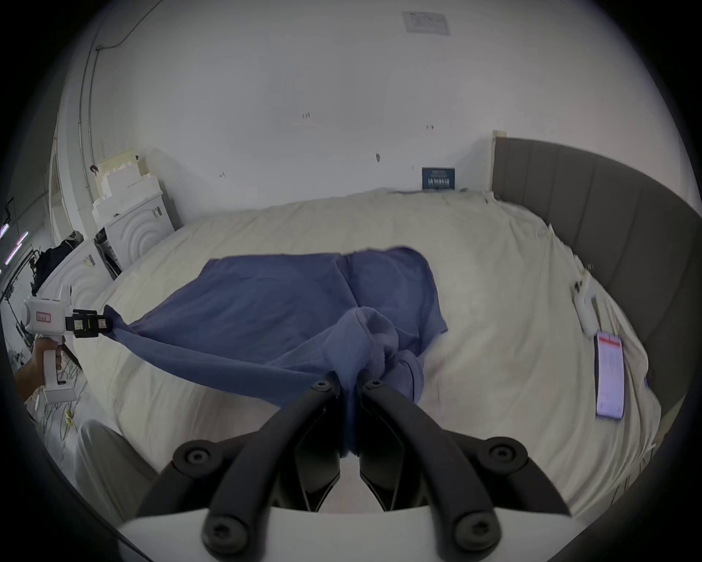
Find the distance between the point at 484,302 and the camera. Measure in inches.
~12.1 in.
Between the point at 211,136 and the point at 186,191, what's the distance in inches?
~19.7 in.
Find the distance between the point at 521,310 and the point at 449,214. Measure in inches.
~16.5 in.
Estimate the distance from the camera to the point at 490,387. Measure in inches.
~8.0 in.
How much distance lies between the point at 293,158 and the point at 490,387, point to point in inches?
~47.6 in.
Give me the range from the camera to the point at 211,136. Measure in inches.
~35.2 in.
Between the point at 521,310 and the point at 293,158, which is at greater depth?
The point at 293,158.
